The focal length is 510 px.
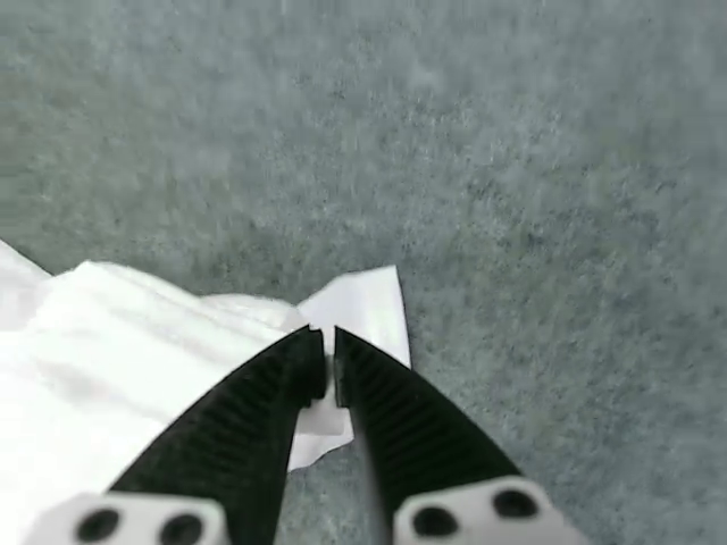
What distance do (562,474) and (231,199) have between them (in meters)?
0.195

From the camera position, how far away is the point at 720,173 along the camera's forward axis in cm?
25.0

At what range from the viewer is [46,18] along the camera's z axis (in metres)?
0.222

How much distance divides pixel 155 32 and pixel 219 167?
64 millimetres

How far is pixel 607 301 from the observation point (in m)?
0.243

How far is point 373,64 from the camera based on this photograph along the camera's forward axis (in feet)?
0.762

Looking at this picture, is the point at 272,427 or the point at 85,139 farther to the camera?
the point at 85,139

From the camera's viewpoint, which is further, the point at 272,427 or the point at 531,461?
the point at 531,461

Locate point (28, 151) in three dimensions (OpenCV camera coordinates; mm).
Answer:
(-139, -48, 220)

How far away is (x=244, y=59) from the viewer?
22.6 centimetres

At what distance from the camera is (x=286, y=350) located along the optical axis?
12.4 centimetres

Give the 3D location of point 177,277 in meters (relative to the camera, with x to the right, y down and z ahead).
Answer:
(-0.077, 0.005, 0.222)

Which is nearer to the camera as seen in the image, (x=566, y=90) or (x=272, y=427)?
(x=272, y=427)

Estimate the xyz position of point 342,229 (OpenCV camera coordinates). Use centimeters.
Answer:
(-0.6, -1.6, 22.9)

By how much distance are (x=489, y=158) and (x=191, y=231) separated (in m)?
0.137

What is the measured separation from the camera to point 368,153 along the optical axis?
23.1 centimetres

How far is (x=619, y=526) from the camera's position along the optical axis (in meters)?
0.241

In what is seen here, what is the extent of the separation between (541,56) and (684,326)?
5.70 inches

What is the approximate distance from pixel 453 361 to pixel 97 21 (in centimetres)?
21.6

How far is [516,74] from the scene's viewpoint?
238 mm

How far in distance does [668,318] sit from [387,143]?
0.157m
